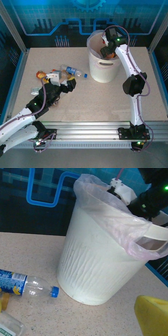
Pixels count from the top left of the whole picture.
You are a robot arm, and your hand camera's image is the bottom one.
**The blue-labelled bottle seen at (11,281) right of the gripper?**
No.

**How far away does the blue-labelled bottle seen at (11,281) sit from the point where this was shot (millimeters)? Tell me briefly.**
About 346 mm.

